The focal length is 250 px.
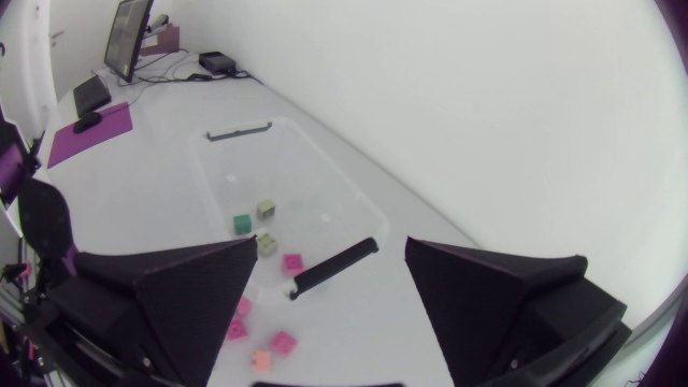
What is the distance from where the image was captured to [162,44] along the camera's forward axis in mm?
1554

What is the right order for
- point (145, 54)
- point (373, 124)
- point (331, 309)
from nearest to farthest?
1. point (331, 309)
2. point (373, 124)
3. point (145, 54)

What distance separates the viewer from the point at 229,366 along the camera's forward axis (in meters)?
0.251

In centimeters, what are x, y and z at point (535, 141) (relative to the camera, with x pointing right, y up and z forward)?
(43.0, 8.5, 38.6)

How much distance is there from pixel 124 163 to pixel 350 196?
22.59 inches

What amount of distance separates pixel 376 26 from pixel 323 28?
7.69 inches

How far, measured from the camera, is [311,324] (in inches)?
13.29

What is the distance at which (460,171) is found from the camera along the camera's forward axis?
1.785 feet

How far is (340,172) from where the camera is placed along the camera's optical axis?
1.144 ft

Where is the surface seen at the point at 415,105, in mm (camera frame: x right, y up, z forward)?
(202, 187, 566)

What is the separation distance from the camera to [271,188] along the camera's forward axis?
506mm

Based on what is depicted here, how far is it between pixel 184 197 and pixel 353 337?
1.388 ft

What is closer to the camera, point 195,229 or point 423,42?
point 195,229

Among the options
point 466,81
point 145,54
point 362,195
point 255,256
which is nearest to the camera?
point 255,256

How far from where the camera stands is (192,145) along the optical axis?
1.027 ft

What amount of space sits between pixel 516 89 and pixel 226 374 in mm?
719

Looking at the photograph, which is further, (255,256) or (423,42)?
(423,42)

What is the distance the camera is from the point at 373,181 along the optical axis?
0.647 m

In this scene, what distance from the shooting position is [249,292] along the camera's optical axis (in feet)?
0.651

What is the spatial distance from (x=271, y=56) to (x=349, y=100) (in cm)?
42.2

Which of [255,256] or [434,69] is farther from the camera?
[434,69]

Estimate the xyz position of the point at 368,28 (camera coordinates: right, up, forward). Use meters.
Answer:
(0.090, 0.407, 0.557)

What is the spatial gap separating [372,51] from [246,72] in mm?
668
